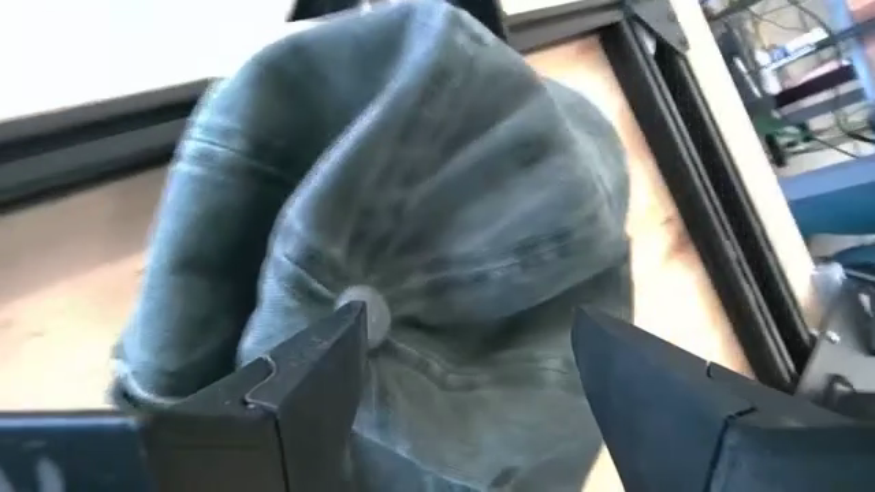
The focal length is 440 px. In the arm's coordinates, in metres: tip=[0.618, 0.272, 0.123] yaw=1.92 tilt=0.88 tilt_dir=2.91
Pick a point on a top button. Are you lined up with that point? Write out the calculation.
Top button: pixel (378, 321)
Going straight down, the gripper lands at: (425, 340)
Error right in the image ~ -0.019 m
Error up in the image ~ 0.003 m
Image right, in the arm's axes = (cos(yaw), sin(yaw)) = (cos(1.92), sin(1.92)) = (-0.342, 0.940)
Image up, in the arm's axes = (-sin(yaw), cos(yaw)) = (-0.940, -0.342)
Move = error right * image right + error up * image up = -0.019 * (-0.342, 0.940) + 0.003 * (-0.940, -0.342) = (0.004, -0.019) m
Goal = tip + move = (0.618, 0.272) + (0.004, -0.019) = (0.622, 0.253) m
Length of the move = sqrt(0.004**2 + (-0.019)**2) = 0.019 m
Lined up (within 0.02 m)? 0.019 < 0.02, so yes
